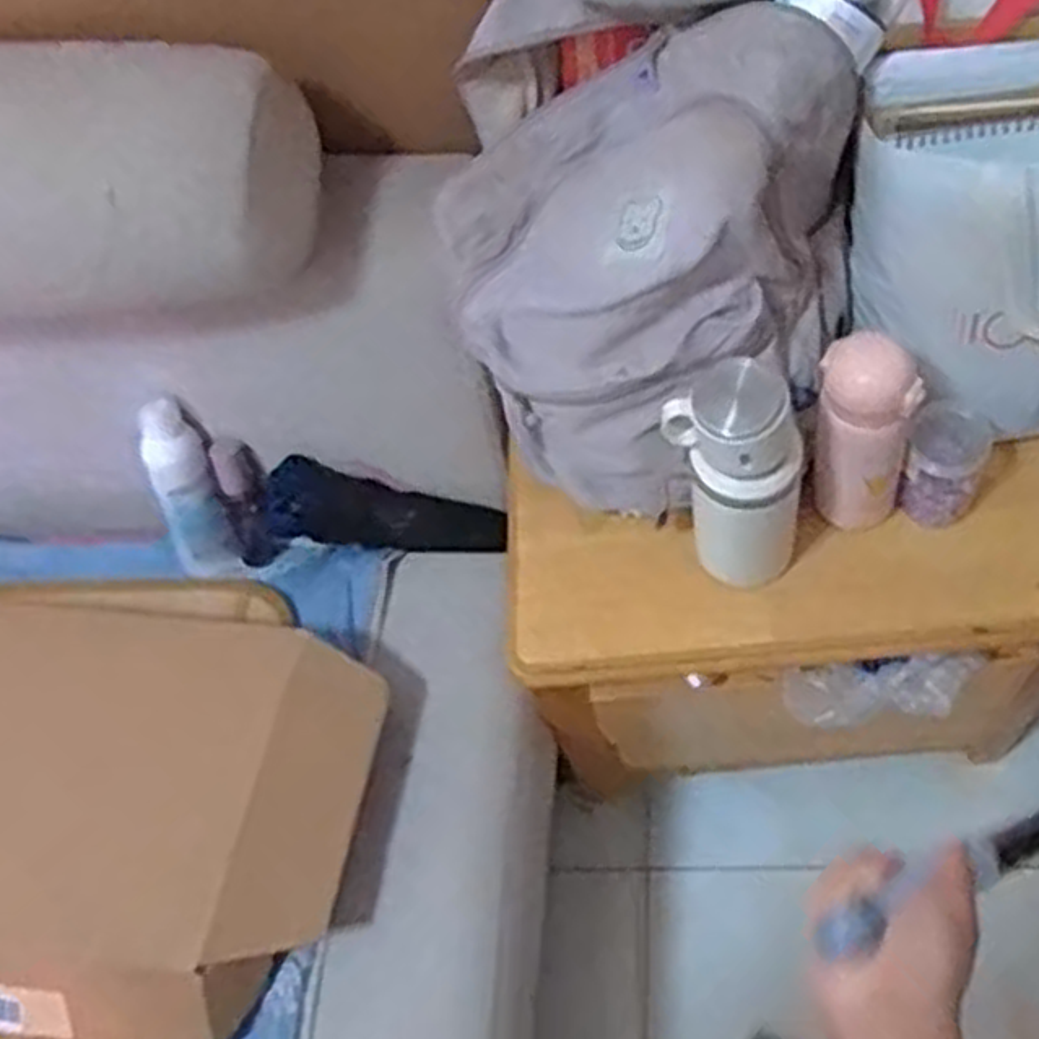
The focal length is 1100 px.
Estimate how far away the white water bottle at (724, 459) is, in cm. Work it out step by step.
Endpoints: (712, 366), (774, 581)
True size ≈ 16.5 cm
Size in pixels = √((774 − 712)² + (581 − 366)²) = 224 px
Distance from the camera = focal length × true size ÷ size in pixels = 1100 × 16.5 ÷ 224 = 81.0 cm
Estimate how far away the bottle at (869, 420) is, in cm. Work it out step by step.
Endpoints: (875, 332), (855, 531)
True size ≈ 15.4 cm
Size in pixels = √((875 − 855)² + (531 − 332)²) = 200 px
Distance from the camera = focal length × true size ÷ size in pixels = 1100 × 15.4 ÷ 200 = 84.7 cm
